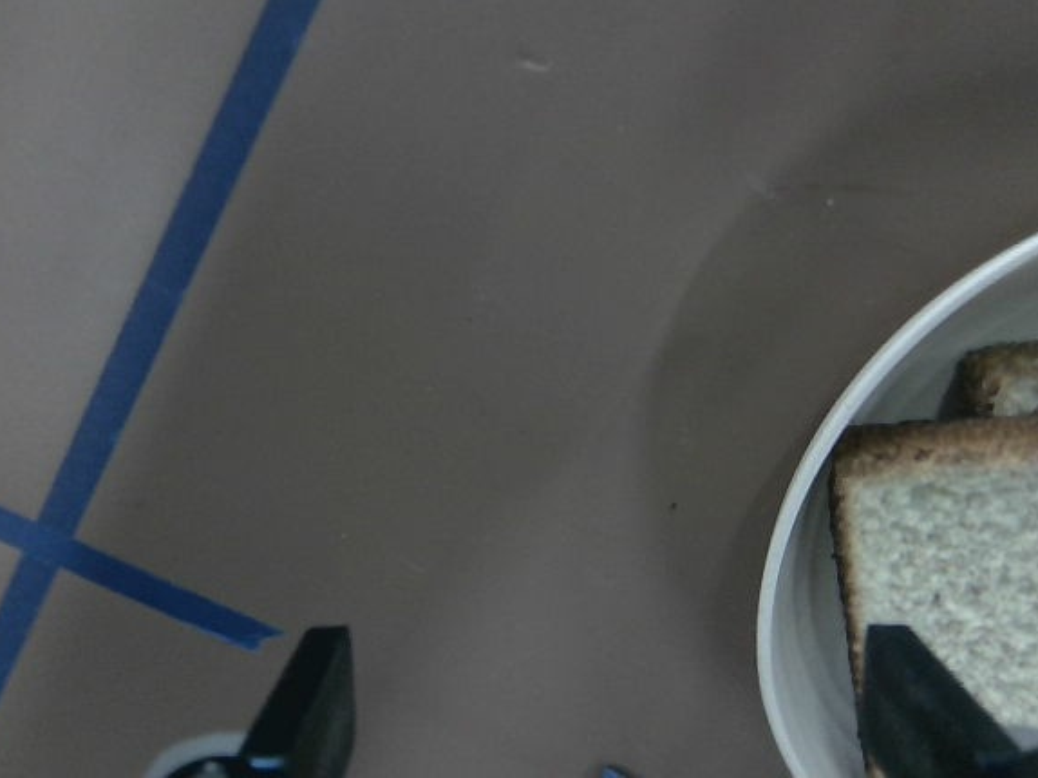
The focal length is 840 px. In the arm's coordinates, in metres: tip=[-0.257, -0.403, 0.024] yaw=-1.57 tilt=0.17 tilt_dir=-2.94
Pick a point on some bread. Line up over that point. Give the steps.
Bread: at (991, 570)
Going straight down, the gripper lands at: (580, 532)
Gap right in the picture ≈ 0.086 m
Gap up in the picture ≈ 0.003 m
Picture right, in the arm's axes = (cos(yaw), sin(yaw)) = (cos(-1.57), sin(-1.57)) = (0.001, -1.000)
Picture up, in the arm's axes = (-sin(yaw), cos(yaw)) = (1.000, 0.001)
Move = gap right * picture right + gap up * picture up = 0.086 * (0.001, -1.000) + 0.003 * (1.000, 0.001) = (0.003, -0.086) m
New position = tip + move = (-0.257, -0.403) + (0.003, -0.086) = (-0.254, -0.489) m
Length of the move = sqrt(0.003^2 + (-0.086)^2) = 0.086 m
Lined up to begin with (within 0.02 m)? 0.086 >= 0.02, so no
